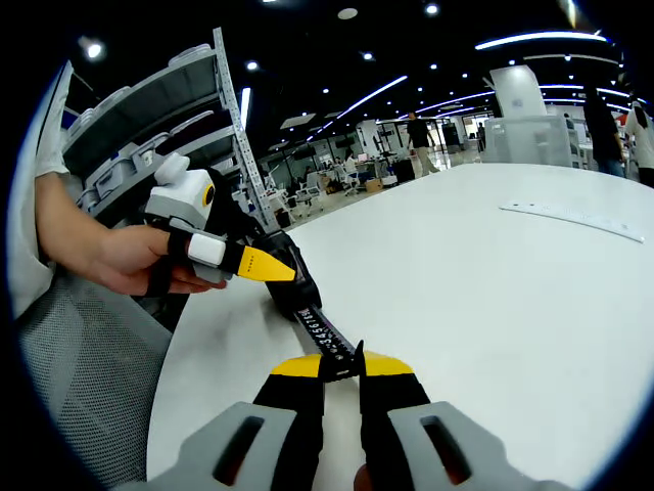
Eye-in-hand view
nearer item, the blade at (322, 332) vs the spot at (260, 289) ... the blade at (322, 332)
nearer of the spot at (484, 395) and the spot at (437, 246) ... the spot at (484, 395)
distance from the spot at (260, 289) to the blade at (322, 332) ... 205 millimetres
camera range to the spot at (314, 189) ... 4726 millimetres
